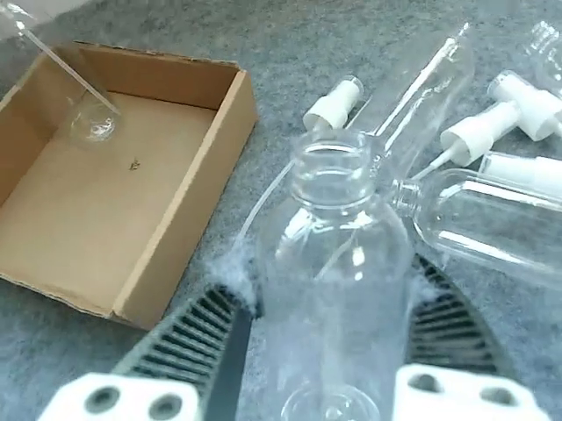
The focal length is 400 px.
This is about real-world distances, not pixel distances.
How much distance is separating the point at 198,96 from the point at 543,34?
9.26 inches

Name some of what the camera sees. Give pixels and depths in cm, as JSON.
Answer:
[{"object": "uncapped bottle", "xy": [338, 228], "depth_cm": 11.2}]

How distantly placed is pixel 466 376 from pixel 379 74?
0.232m

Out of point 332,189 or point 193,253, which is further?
point 193,253

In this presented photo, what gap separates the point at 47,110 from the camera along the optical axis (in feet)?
0.918

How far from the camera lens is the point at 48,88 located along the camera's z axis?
0.897 feet

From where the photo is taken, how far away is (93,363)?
0.208 meters

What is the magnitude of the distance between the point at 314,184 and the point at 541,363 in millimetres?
147

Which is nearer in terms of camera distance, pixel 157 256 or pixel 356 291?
pixel 356 291

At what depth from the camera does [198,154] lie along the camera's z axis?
20.9 cm

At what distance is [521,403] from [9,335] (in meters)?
0.251

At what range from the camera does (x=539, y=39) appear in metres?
0.262

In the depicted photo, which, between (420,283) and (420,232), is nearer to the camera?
(420,283)

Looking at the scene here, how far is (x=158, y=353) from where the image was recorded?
0.092 metres

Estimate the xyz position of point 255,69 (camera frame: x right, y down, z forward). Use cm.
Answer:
(-1.8, -10.3, 29.2)

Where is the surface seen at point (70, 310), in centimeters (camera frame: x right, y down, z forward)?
(-11.9, 5.7, 22.5)

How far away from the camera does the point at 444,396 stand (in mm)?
73

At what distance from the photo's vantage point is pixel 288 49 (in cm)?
29.6
